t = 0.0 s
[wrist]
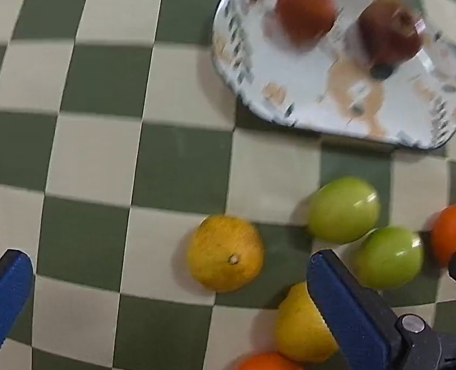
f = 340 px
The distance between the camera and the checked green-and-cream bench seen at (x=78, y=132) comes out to 27.1 cm.
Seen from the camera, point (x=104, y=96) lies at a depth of 27.6 cm.
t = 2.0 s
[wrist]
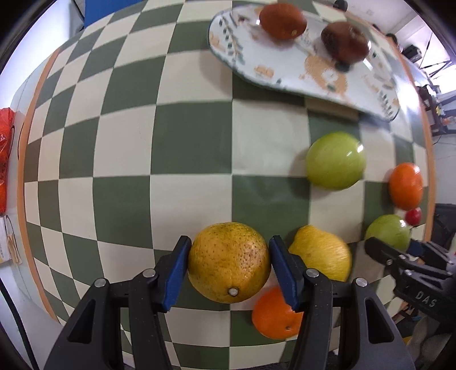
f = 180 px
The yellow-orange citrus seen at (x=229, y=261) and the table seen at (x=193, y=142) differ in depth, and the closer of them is the yellow-orange citrus.
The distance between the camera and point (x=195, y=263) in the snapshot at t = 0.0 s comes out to 23.1 cm.
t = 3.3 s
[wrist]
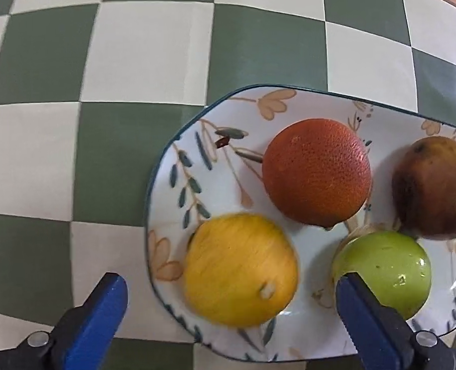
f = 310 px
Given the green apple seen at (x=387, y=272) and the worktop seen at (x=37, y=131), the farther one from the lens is the worktop.
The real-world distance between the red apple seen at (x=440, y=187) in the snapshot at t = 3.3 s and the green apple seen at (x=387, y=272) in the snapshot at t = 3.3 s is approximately 5.4 cm.
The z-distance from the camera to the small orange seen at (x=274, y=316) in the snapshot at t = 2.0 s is 11.8 cm.
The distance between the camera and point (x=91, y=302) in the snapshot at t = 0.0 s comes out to 25.8 cm.
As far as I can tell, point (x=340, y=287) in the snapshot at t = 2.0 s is 6.4 cm from the camera.
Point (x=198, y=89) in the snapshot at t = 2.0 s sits 14.8 cm from the camera.
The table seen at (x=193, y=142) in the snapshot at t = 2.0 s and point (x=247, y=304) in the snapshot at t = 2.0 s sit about 17.2 cm from each other.
